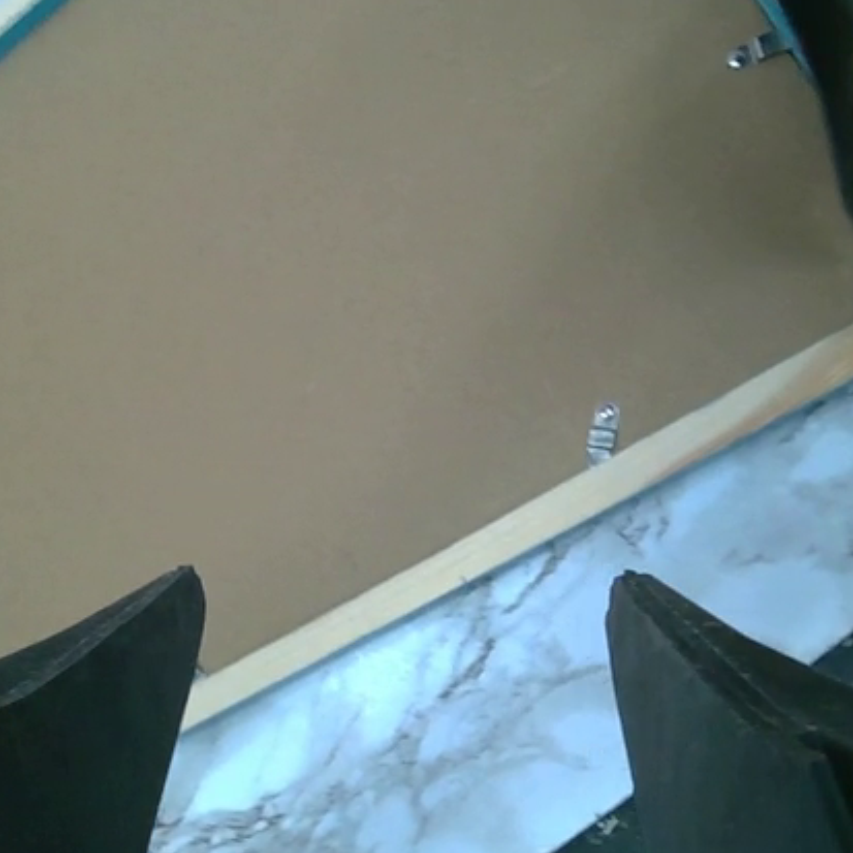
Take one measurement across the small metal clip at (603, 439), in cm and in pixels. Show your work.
Physical size: about 1.9 cm
Edge pixels: (603, 405), (603, 459)
Apparent size = 459 - 405 = 54 px
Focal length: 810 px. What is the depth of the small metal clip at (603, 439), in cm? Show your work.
Distance = focal length * physical size / apparent size = 810 * 1.9 / 54 = 28.5 cm
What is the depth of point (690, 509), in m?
0.28
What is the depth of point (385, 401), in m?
0.32
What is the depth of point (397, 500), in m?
0.31
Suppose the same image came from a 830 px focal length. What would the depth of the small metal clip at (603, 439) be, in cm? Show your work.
Distance = focal length * physical size / apparent size = 830 * 1.9 / 54 = 29.2 cm
